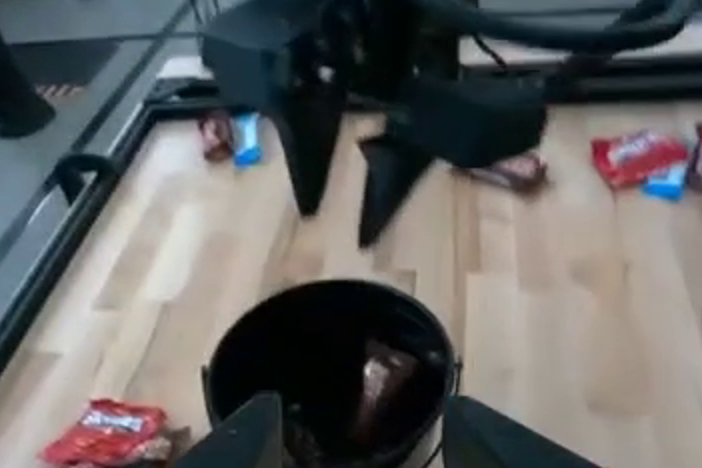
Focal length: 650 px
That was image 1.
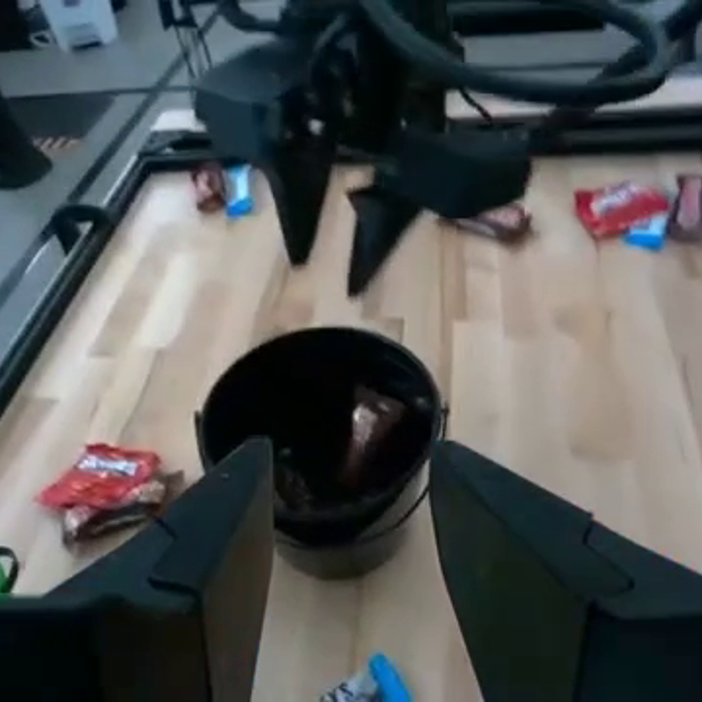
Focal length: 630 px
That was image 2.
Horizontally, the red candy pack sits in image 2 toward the right.
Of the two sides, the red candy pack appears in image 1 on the right.
